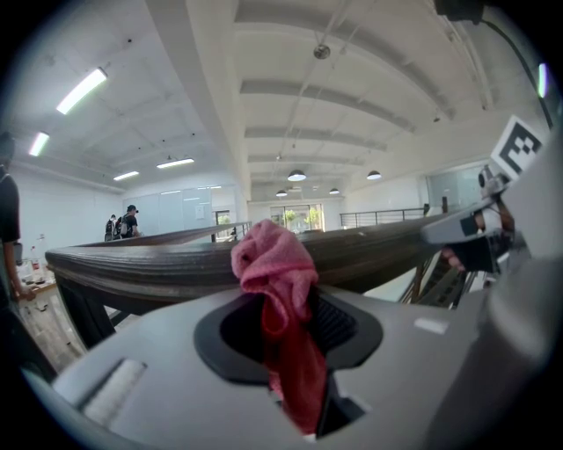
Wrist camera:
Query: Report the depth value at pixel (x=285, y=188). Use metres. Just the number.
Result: 6.822
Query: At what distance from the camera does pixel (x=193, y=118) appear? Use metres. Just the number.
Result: 2.438
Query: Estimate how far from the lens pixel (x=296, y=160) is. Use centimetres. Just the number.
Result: 509.4
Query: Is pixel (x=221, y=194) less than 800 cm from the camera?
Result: yes
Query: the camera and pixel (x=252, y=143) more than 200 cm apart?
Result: yes
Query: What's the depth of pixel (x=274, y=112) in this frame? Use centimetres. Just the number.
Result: 284.3
